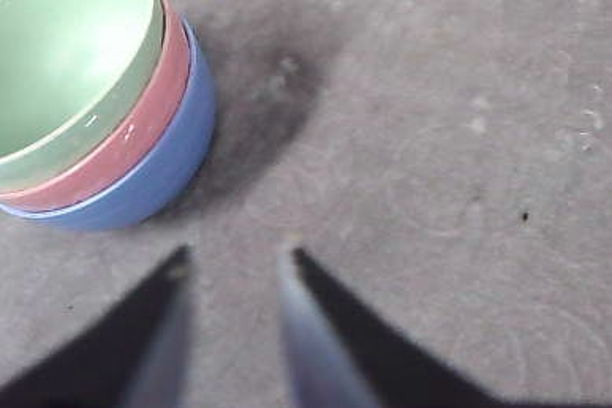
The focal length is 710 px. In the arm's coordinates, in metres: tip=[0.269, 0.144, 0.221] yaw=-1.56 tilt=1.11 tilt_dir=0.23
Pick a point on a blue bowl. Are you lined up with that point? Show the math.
Blue bowl: at (168, 166)
Where the gripper would land, going straight down: below the image
Gap right in the image ~ -0.103 m
Gap up in the image ~ 0.152 m
Image right, in the arm's axes = (cos(yaw), sin(yaw)) = (cos(-1.56), sin(-1.56)) = (0.011, -1.000)
Image up, in the arm's axes = (-sin(yaw), cos(yaw)) = (1.000, 0.011)
Move = gap right * image right + gap up * image up = -0.103 * (0.011, -1.000) + 0.152 * (1.000, 0.011) = (0.151, 0.105) m
Target = tip + move = (0.269, 0.144) + (0.151, 0.105) = (0.420, 0.249) m
Length of the move = sqrt(0.151**2 + 0.105**2) = 0.184 m
Lined up (within 0.02 m)? 0.184 >= 0.02, so no
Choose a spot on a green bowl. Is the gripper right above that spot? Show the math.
Green bowl: at (52, 64)
Where the gripper would land, going straight down: below the image
Gap right in the image ~ -0.189 m
Gap up in the image ~ 0.253 m
Image right, in the arm's axes = (cos(yaw), sin(yaw)) = (cos(-1.56), sin(-1.56)) = (0.011, -1.000)
Image up, in the arm's axes = (-sin(yaw), cos(yaw)) = (1.000, 0.011)
Move = gap right * image right + gap up * image up = -0.189 * (0.011, -1.000) + 0.253 * (1.000, 0.011) = (0.251, 0.192) m
Target = tip + move = (0.269, 0.144) + (0.251, 0.192) = (0.520, 0.336) m
Length of the move = sqrt(0.251**2 + 0.192**2) = 0.316 m
Lined up (within 0.02 m)? 0.316 >= 0.02, so no
